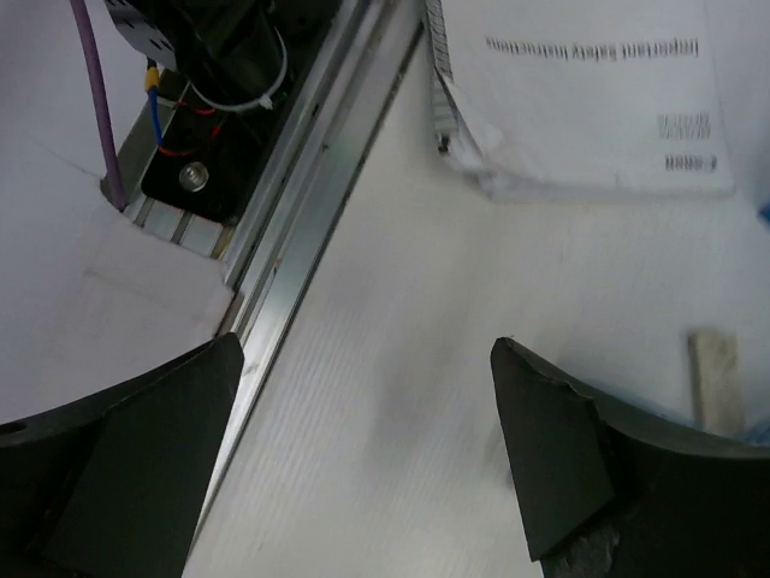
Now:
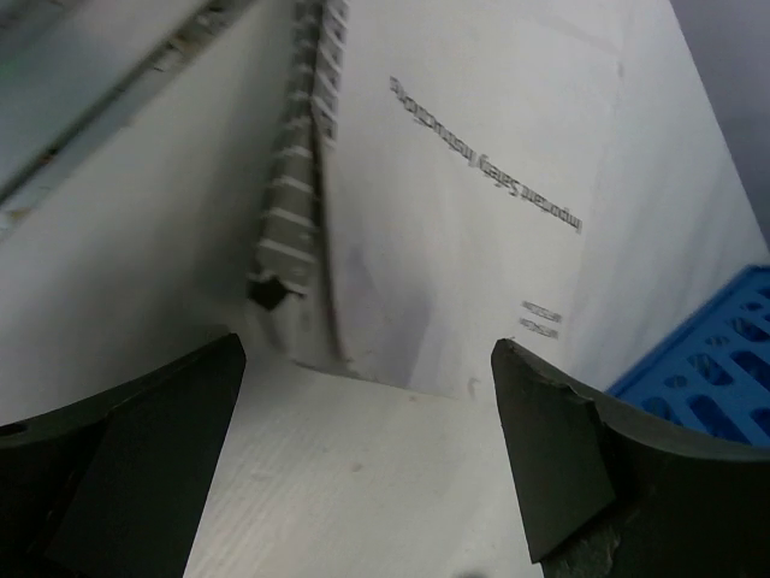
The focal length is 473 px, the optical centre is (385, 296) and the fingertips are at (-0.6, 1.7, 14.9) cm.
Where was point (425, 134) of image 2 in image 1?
[522, 58]
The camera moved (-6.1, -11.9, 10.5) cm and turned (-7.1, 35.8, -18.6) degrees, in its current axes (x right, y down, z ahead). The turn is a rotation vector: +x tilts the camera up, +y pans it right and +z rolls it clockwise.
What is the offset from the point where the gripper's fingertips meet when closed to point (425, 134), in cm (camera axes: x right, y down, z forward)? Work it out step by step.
In image 1: (522, 58)
Lens distortion: small
Without the rotation = (522, 58) rotated by (7.1, -35.8, 18.6) degrees = (305, -2)
Parallax in y = -2 − 134 = -136 px
Pixels from centre = -2 − 296 = -298 px
Depth = (focal length × move down − pixels from centre × move ahead) ÷ parallax = (473 × (-11.9) − (-298) × 10.5) ÷ (-136) = (-5628.7 − (-3129)) ÷ (-136) = -2499.7 ÷ (-136) = 18.4 cm
Right of the camera = (x − centre x) × depth ÷ focal length = (425 − 385) × 18.4 ÷ 473 = 1.6 cm
Down from the camera = (y − centre y) × depth ÷ focal length = (134 − 296) × 18.4 ÷ 473 = -6.3 cm
From the fingertips = (right, down, depth) − fingertips = (1.6, -6.3, 18.4) − (-0.6, 1.7, 14.9) = (2.2, -8.0, 3.5) cm
Between the fingers? no
